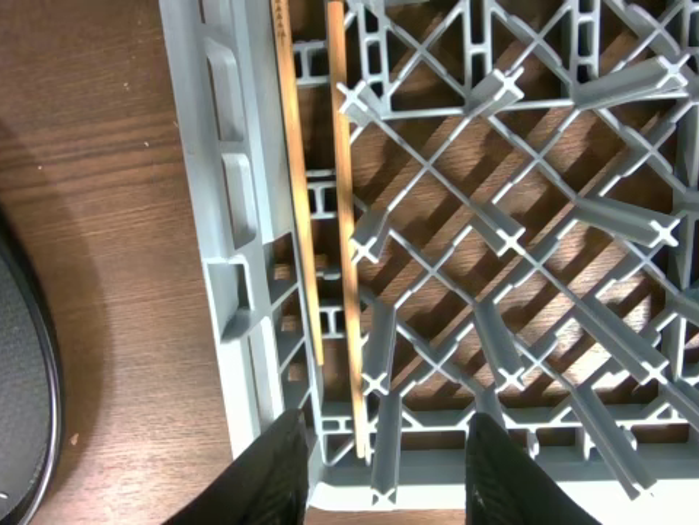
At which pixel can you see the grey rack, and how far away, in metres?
(222, 292), 0.182 metres

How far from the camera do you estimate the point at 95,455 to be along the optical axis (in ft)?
1.083

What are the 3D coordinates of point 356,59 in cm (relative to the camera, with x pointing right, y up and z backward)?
(0.4, 10.1, -23.4)

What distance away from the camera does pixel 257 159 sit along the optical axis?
206 mm

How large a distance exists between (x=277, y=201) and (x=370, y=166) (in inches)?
2.23

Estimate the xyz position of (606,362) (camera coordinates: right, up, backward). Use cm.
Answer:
(14.3, -5.6, -25.4)

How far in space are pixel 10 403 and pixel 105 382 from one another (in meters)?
0.069

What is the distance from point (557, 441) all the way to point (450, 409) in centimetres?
6.6

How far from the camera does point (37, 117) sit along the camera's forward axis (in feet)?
0.914

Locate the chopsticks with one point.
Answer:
(344, 219)

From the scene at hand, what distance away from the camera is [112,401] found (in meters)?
0.317

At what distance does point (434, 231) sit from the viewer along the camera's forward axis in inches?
10.25

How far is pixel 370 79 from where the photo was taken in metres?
0.230

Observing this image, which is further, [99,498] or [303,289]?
[99,498]

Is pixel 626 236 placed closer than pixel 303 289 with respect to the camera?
Yes

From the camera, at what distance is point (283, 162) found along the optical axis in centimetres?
23.9

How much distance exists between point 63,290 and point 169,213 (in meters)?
0.089

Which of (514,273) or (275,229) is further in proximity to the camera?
(514,273)

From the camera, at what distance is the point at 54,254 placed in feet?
0.977
